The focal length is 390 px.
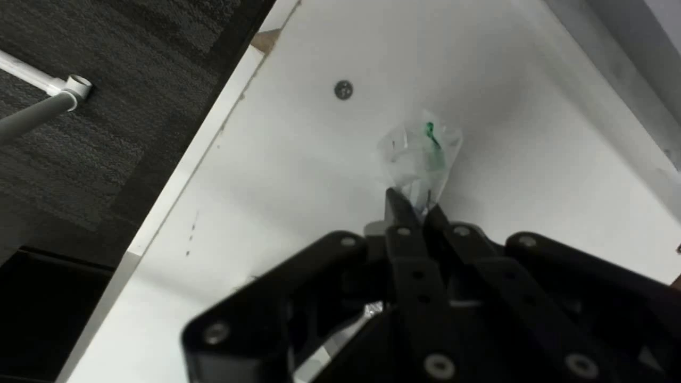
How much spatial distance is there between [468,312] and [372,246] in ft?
0.135

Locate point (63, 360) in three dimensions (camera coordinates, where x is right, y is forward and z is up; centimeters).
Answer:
(-49.9, 70.0, -30.0)

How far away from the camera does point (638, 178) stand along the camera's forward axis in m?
0.217

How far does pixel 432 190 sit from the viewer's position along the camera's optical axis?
172mm

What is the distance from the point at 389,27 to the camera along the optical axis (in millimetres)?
157

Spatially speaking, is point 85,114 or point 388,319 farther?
point 85,114

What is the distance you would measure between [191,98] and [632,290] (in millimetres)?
873

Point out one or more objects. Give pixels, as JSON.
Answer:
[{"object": "small clear plastic bag", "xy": [409, 154]}]

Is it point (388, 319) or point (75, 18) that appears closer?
point (388, 319)

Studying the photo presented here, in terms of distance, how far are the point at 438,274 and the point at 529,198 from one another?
13.1 centimetres

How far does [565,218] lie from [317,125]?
5.87 inches

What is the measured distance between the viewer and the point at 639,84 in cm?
17.5

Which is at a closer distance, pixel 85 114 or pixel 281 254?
pixel 281 254

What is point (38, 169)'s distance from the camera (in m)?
0.827

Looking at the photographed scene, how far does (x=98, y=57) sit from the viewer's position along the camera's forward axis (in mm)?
776

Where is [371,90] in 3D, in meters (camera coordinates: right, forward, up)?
(0.012, 0.165, 0.044)

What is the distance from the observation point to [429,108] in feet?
0.570

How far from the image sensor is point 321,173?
0.568ft
